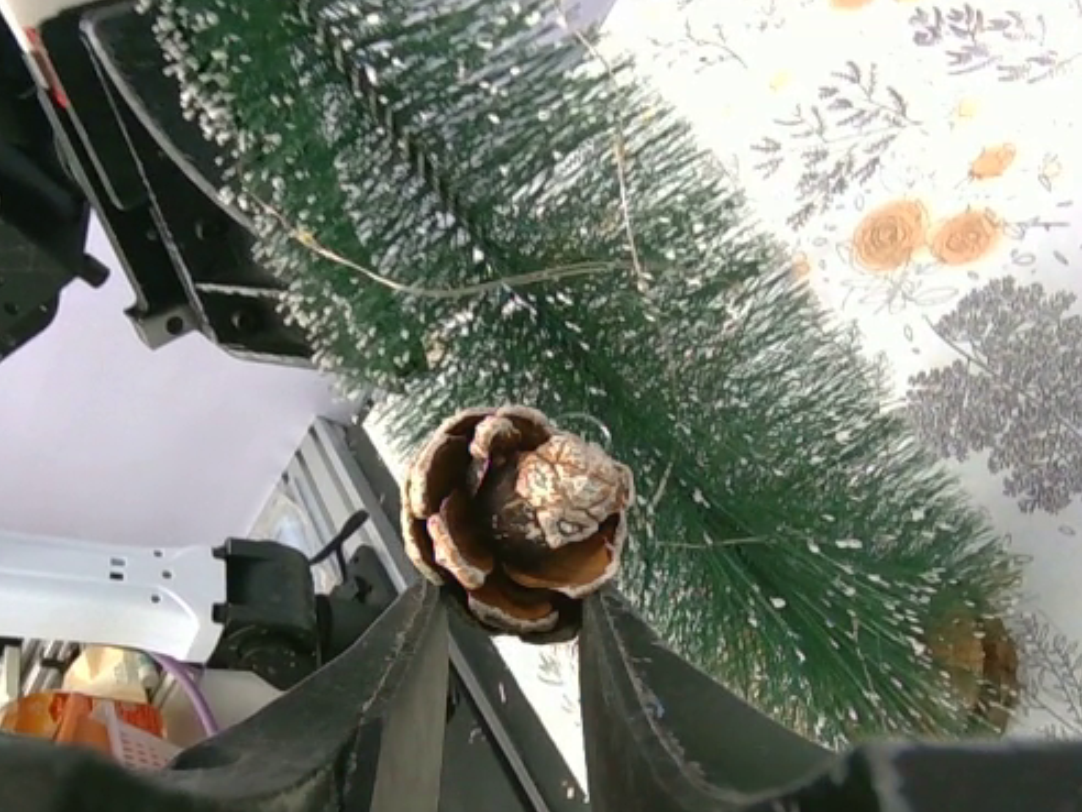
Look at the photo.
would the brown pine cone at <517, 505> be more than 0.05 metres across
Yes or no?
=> no
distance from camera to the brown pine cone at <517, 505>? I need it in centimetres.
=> 12.8 centimetres
